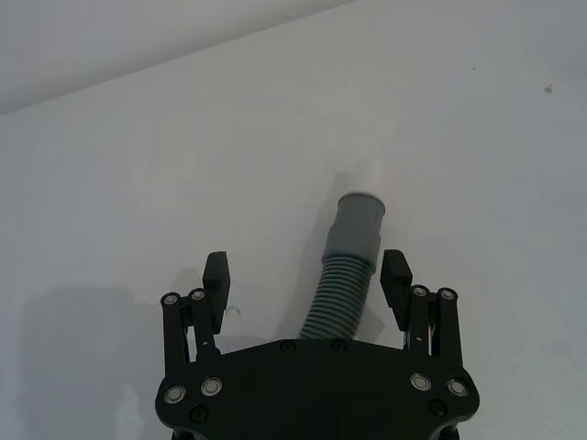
So how much further back is the table @ (110, 183) than the collar @ (359, 218), then?
Options: 21 cm | 10 cm
10 cm
How far away from the viewer does pixel (182, 147) sit?
Options: 10 cm | 20 cm | 14 cm | 28 cm
28 cm
distance camera pixel (506, 214)
Options: 13 cm | 21 cm | 8 cm
21 cm
